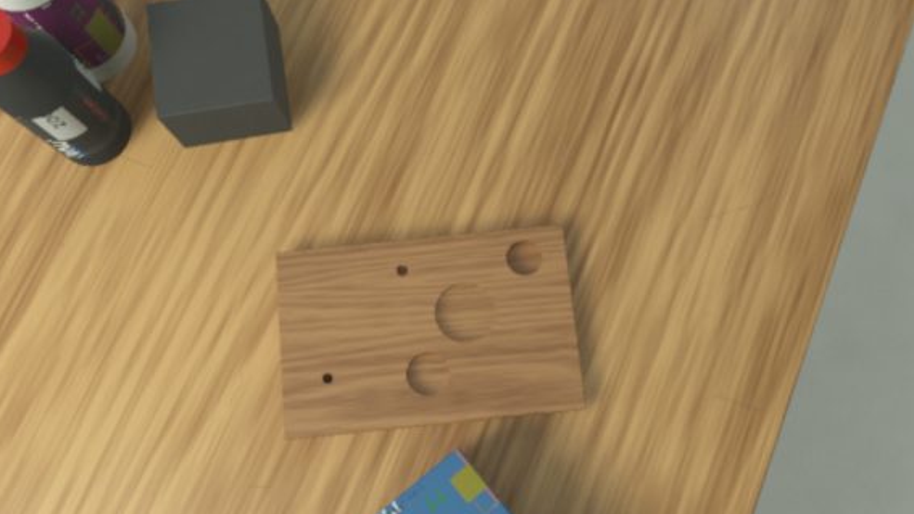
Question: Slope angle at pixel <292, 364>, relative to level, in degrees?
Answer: 0

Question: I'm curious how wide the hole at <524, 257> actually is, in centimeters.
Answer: 2.1

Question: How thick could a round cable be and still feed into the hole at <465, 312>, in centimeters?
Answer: 3.4

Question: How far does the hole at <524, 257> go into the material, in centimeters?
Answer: 0.8

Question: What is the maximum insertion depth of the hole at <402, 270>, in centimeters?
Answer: 0.6

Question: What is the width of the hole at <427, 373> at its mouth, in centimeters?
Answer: 2.4

